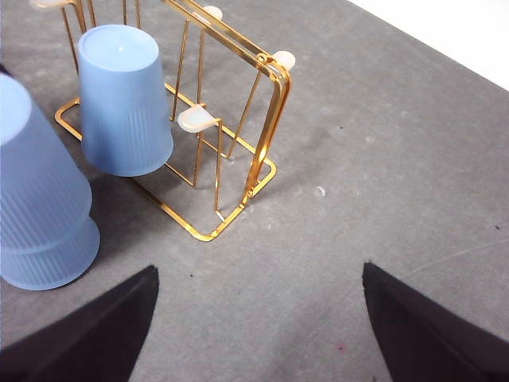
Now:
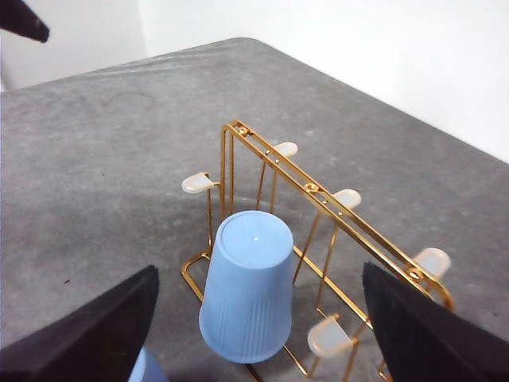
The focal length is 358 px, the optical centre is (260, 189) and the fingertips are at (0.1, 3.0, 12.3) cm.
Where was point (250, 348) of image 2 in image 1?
[135, 159]
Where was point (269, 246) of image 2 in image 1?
[136, 54]
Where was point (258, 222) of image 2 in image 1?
[122, 34]
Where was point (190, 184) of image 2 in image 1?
[39, 1]
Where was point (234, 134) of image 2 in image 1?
out of view
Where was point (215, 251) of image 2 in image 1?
[79, 60]
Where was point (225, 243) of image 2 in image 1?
[89, 52]
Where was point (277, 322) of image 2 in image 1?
[157, 134]
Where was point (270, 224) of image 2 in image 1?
[134, 36]
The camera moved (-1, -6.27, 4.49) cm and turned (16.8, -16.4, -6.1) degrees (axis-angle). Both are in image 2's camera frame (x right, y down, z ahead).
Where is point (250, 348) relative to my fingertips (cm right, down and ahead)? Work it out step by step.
In image 1: (135, 159)
Lens distortion: small
Corrected for the turn = (135, 159) rotated by (-16.8, 16.4, 6.1) degrees = (240, 257)
Disparity in y = 257 - 348 = -91 px
Pixels from centre = 257 - 189 = 68 px
Depth = (focal length * move down - pixels from centre * move ahead) / disparity = (358 * (-6.27) - 68 * 4.49) / (-91) = (-2244.66 - 305.32) / (-91) = -2549.98 / (-91) = 28.0 cm
Right of the camera = (x - centre x) * depth / focal length = (250 - 260) * 28.0 / 358 = -0.8 cm
Down from the camera = (y - centre y) * depth / focal length = (348 - 189) * 28.0 / 358 = 12.4 cm
From the fingertips = (right, down, depth) - fingertips = (-0.8, 12.4, 28.0) - (0.1, 3.0, 12.3) = (-0.9, 9.4, 15.7) cm
Between the fingers? no
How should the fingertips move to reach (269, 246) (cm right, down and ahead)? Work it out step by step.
In image 1: (136, 54)
Lens distortion: small
Corrected for the turn = (136, 54) rotated by (-16.8, 16.4, 6.1) degrees = (256, 163)
Disparity in y = 163 - 246 = -83 px
Pixels from centre = 163 - 189 = -26 px
Depth = (focal length * move down - pixels from centre * move ahead) / disparity = (358 * (-6.27) - (-26) * 4.49) / (-83) = (-2244.66 - (-116.74)) / (-83) = -2127.92 / (-83) = 25.6 cm
Right of the camera = (x - centre x) * depth / focal length = (269 - 260) * 25.6 / 358 = 0.6 cm
Down from the camera = (y - centre y) * depth / focal length = (246 - 189) * 25.6 / 358 = 4.1 cm
From the fingertips = (right, down, depth) - fingertips = (0.6, 4.1, 25.6) - (0.1, 3.0, 12.3) = (0.5, 1.1, 13.3) cm
Between the fingers? no
